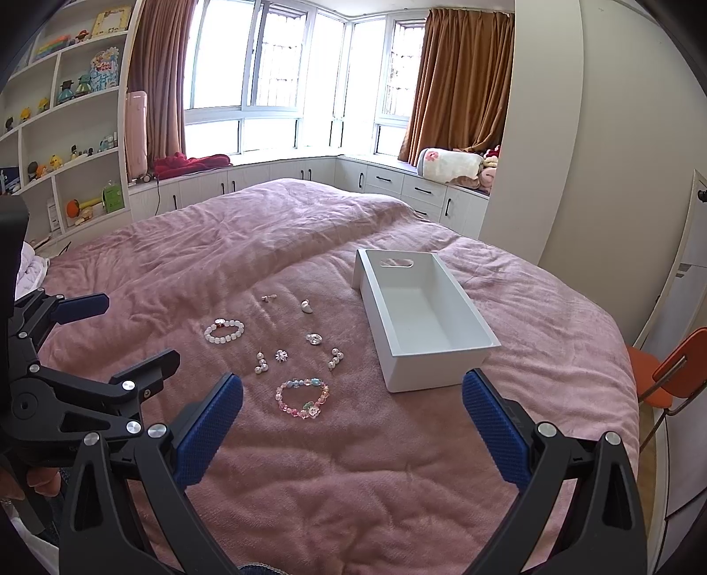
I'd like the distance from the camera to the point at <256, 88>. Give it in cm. 185.3
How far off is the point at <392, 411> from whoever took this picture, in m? 0.383
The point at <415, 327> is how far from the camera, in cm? 54.2
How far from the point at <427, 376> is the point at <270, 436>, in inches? 9.8
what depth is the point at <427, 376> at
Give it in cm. 39.2
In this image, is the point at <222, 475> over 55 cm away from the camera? No
